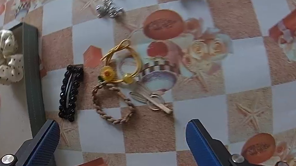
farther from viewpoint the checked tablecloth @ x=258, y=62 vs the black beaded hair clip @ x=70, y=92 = the black beaded hair clip
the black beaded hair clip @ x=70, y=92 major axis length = 8.2 centimeters
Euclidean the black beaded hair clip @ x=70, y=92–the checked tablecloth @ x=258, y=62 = 25.4 centimeters
